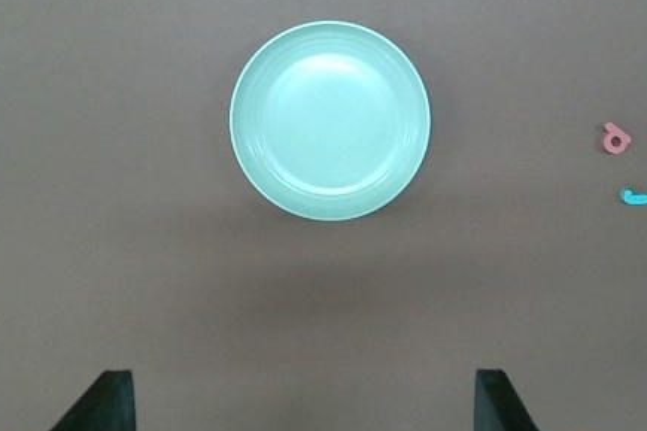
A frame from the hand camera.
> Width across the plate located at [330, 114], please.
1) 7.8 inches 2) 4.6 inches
1)
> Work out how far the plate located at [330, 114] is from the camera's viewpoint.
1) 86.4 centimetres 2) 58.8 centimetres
2)
